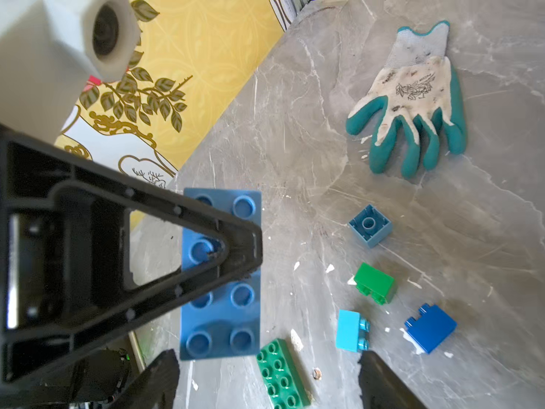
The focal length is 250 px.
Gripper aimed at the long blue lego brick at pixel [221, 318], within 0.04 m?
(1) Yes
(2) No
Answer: 1
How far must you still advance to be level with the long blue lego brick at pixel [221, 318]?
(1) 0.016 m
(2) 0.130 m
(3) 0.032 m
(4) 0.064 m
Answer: 1
